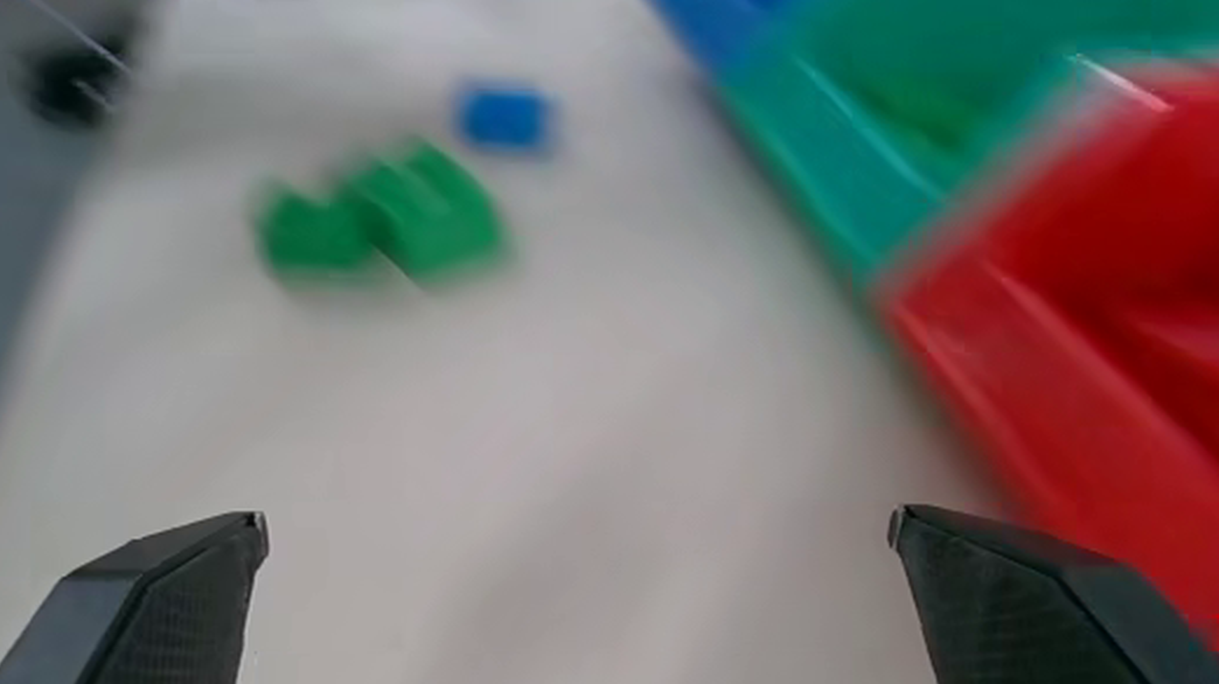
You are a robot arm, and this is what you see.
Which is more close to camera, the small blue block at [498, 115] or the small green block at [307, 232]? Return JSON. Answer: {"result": "small green block"}
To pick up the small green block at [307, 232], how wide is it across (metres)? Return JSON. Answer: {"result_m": 0.020}
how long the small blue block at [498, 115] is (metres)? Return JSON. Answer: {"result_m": 0.032}
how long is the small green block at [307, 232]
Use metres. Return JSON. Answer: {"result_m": 0.030}
